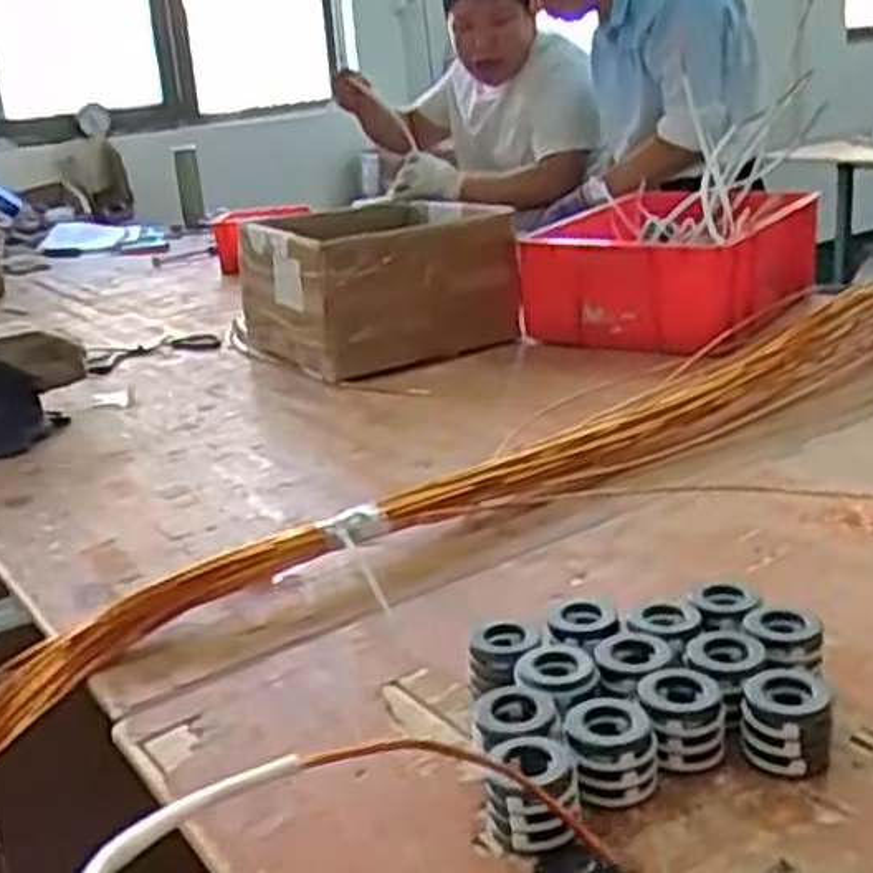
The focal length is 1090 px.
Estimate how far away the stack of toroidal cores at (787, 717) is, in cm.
62.2
